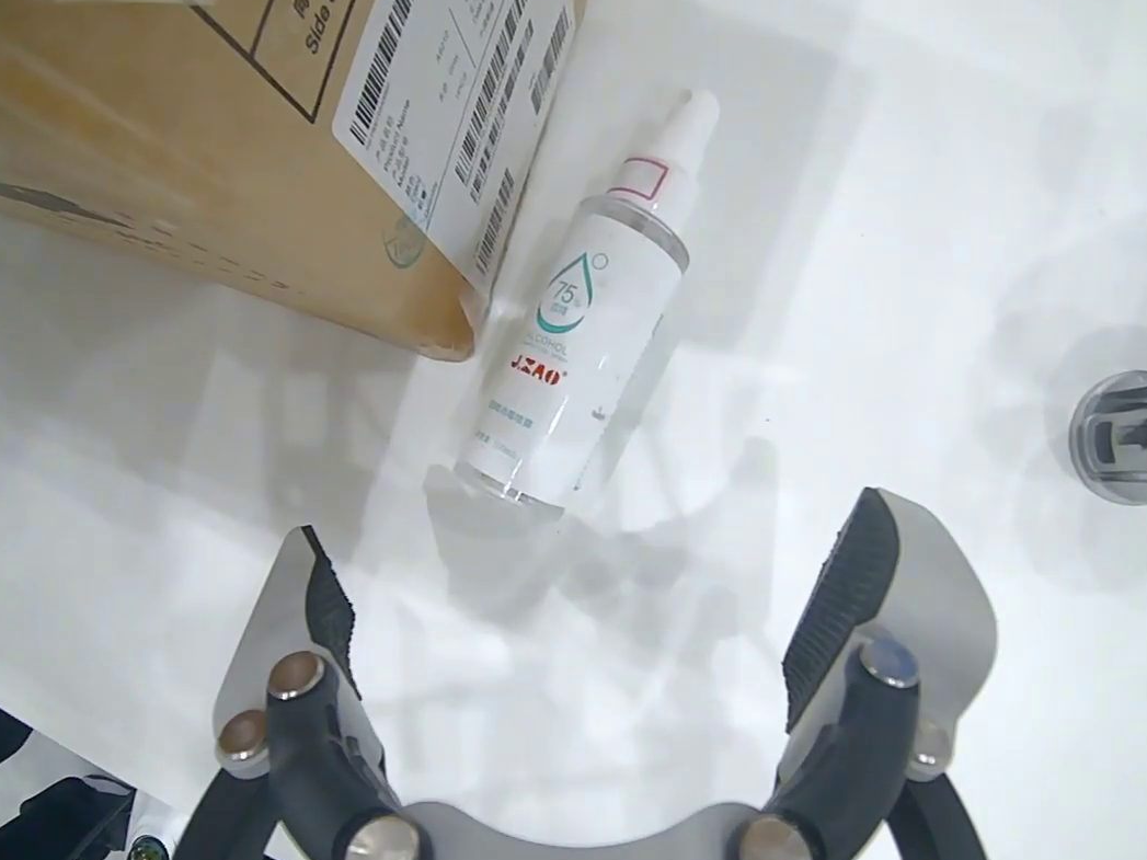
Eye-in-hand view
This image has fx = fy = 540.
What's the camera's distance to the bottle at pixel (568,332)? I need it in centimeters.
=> 16.0 centimeters
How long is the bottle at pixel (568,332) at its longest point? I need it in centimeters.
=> 15.0 centimeters
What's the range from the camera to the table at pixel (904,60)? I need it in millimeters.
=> 183 millimeters
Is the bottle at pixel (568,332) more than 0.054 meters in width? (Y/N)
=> N
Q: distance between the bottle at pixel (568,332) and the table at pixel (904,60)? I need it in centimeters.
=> 16.3 centimeters
